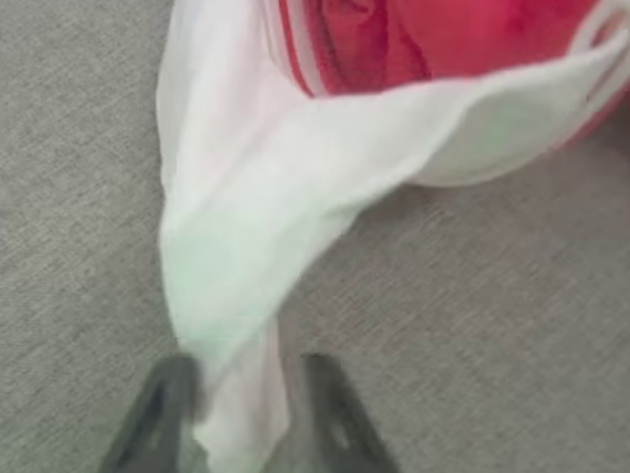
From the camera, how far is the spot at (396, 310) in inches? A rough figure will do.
7 in.

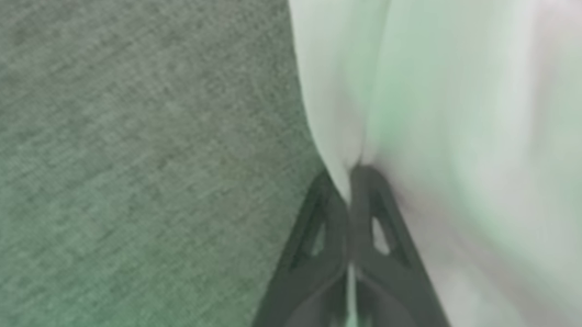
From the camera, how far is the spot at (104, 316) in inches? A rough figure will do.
4 in.

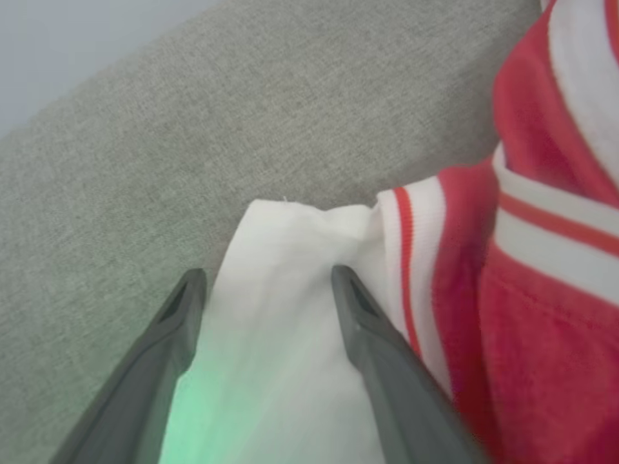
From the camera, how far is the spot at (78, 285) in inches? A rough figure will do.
5 in.

